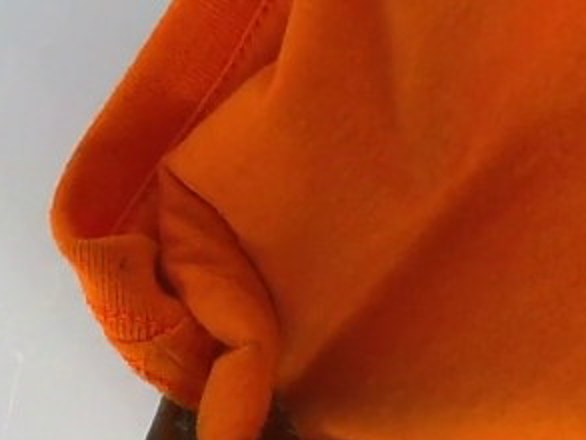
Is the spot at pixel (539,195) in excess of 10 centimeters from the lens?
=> Yep
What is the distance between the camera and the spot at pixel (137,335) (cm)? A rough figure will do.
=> 12 centimeters
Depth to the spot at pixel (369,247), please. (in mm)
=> 157 millimeters
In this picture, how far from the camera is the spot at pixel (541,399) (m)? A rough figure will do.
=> 0.17 meters
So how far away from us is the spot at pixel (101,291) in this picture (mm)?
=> 126 millimeters
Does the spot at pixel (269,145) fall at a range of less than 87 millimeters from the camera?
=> Nope
